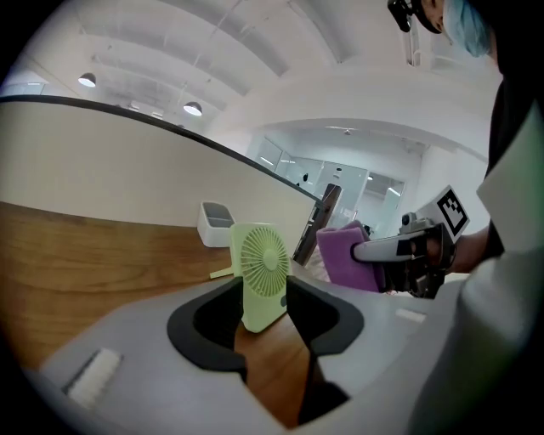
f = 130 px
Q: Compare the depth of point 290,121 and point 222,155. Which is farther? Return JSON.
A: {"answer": "point 290,121"}
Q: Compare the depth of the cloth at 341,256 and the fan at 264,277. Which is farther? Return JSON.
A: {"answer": "fan"}
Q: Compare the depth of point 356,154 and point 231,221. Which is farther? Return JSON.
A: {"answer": "point 356,154"}
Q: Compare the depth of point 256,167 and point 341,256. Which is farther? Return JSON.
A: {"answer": "point 256,167"}
